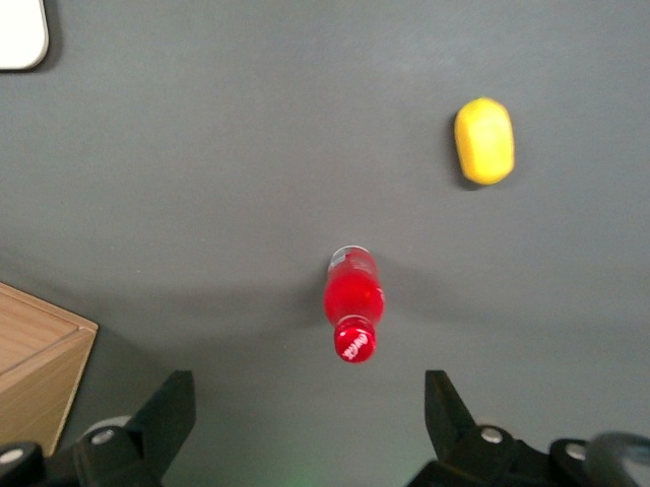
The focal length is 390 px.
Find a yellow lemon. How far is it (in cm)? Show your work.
Pixel: (483, 140)
Edge pixels: (479, 97), (490, 185)
Size in the image = sqrt((490 - 479)^2 + (185 - 97)^2) = 89 px
Actual size ≈ 8.5 cm
Distance = focal length * actual size / size in the image = 390 * 8.5 / 89 = 37.2 cm
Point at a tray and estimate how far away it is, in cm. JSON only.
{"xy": [19, 36], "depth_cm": 39.2}
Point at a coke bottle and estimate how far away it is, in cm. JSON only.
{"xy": [352, 302], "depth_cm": 29.5}
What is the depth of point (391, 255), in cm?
43.7
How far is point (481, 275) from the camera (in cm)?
44.0
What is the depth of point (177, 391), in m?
0.127
